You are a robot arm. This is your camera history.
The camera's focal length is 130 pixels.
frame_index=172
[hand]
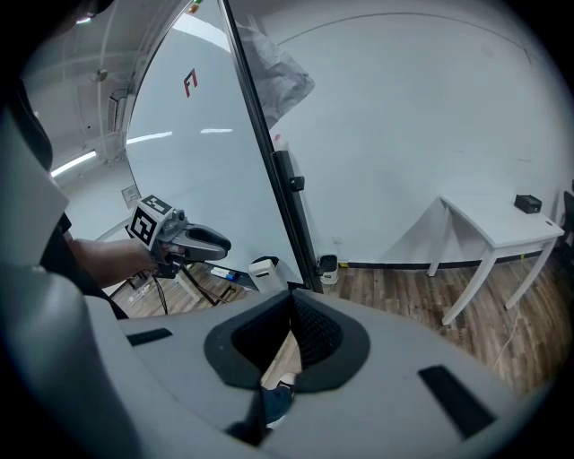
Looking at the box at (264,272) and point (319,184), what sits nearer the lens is the box at (264,272).
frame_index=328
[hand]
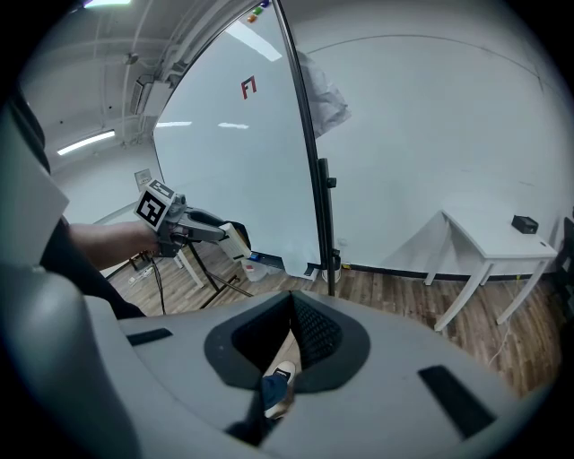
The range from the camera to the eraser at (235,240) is 31.0cm.
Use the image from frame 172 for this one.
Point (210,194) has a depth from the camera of 32.0cm.
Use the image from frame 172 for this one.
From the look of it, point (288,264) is 33.0cm from the camera.
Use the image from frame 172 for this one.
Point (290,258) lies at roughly 31.6cm from the camera.
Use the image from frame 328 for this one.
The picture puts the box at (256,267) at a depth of 149.1cm.
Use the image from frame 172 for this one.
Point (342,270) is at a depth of 134.3cm.
